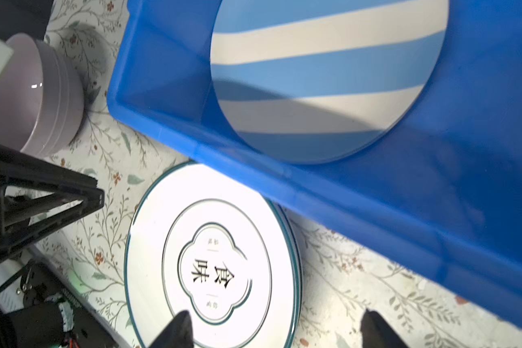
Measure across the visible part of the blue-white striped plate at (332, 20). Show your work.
Actual span ≈ 20.1 cm
Opposite edges: (211, 48), (440, 48)
Span in pixels = 440 - 211 = 229 px
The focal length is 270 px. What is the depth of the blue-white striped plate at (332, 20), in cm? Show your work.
Distance from the camera = focal length * actual span / span in pixels = 270 * 20.1 / 229 = 23.7 cm
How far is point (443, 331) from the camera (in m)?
0.20
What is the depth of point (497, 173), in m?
0.18
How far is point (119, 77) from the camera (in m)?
0.22
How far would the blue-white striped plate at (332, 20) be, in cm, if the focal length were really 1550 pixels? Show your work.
Distance from the camera = focal length * actual span / span in pixels = 1550 * 20.1 / 229 = 136.0 cm
